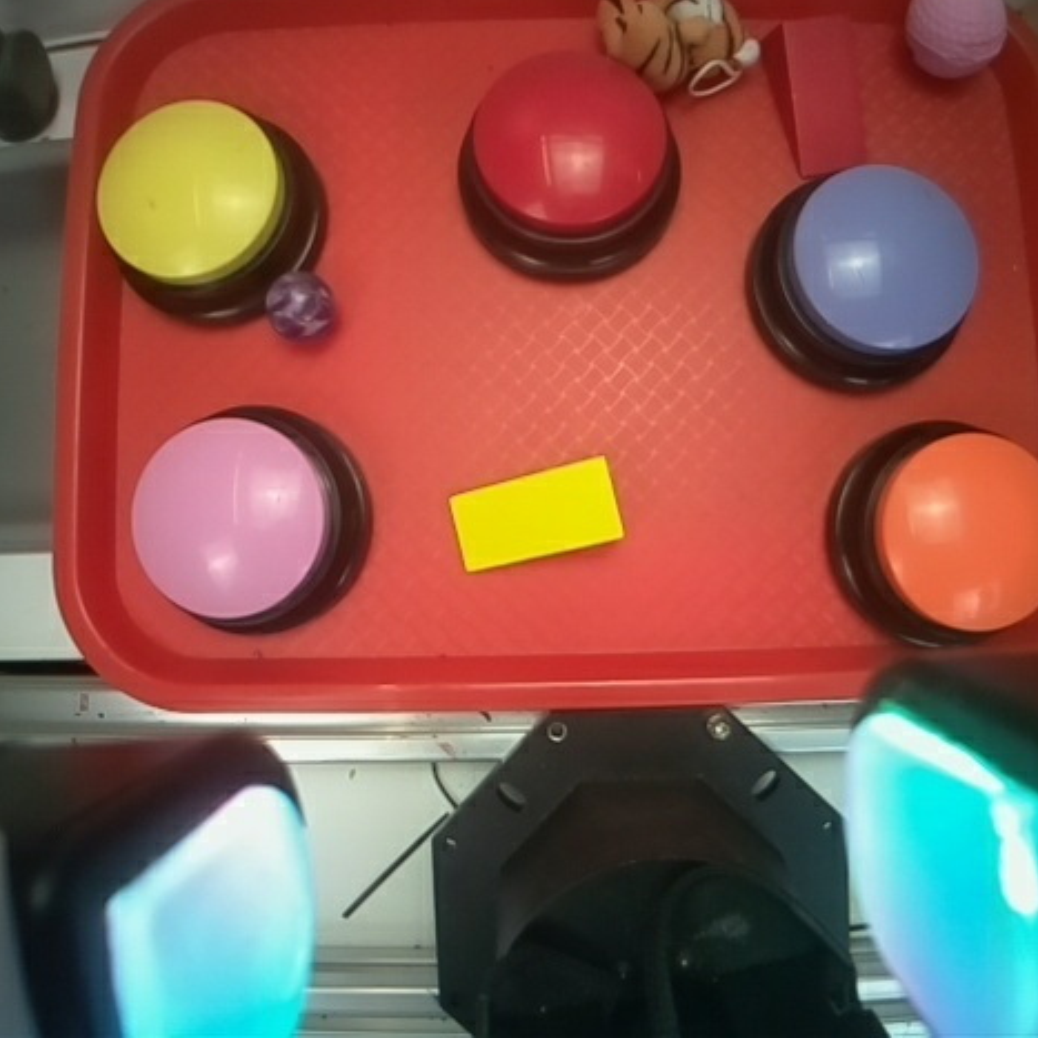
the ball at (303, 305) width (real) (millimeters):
25
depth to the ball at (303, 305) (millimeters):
259
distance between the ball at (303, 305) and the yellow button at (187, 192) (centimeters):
5.7
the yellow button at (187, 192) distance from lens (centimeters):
25.1
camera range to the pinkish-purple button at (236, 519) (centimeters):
24.9
